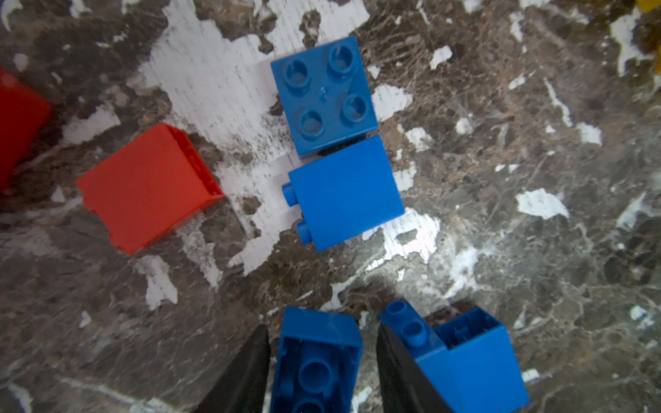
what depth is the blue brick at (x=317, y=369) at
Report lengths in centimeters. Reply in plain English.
Roughly 9.4 centimetres.
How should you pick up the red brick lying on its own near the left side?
Grip it gently by opposite sides
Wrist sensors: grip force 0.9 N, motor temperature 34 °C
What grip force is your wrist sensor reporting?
0.9 N
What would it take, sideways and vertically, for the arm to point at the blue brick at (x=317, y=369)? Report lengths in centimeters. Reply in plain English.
About 0.1 centimetres to the left and 1.0 centimetres down.
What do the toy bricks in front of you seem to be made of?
They seem to be made of hard, smooth plastic.
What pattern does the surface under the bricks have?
Irregular pale patches on brown
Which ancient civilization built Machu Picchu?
The Inca
